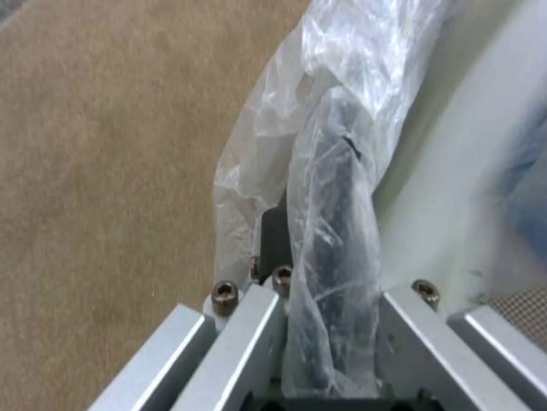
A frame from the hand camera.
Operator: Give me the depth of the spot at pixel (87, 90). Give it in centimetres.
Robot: 44.7 cm
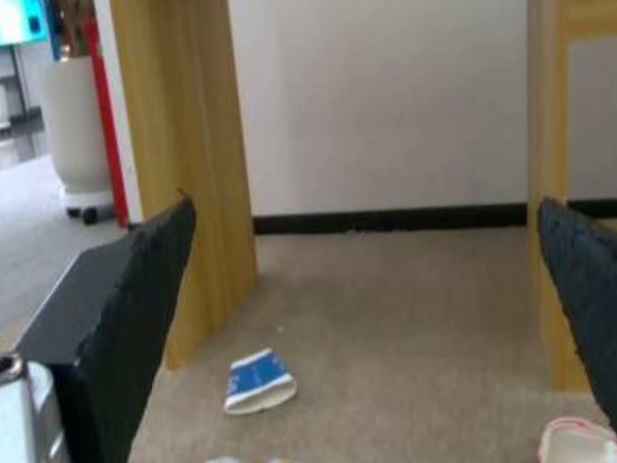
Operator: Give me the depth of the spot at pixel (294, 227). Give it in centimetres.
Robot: 150.4 cm
